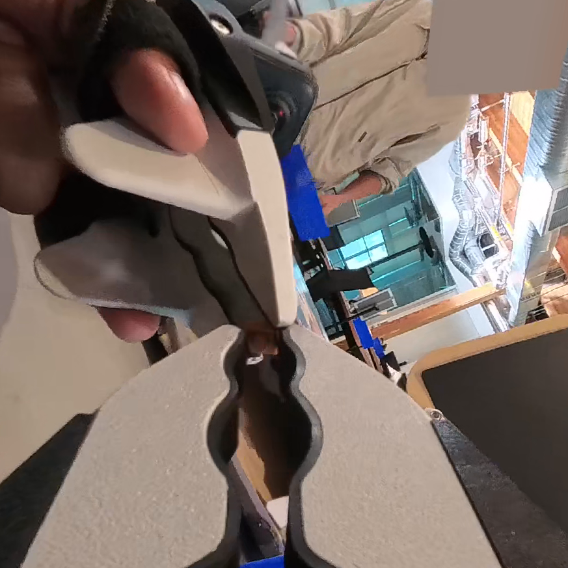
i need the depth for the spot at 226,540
2.6 inches
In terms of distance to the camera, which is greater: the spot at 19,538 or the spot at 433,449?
the spot at 433,449
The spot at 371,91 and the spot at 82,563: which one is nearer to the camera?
the spot at 82,563
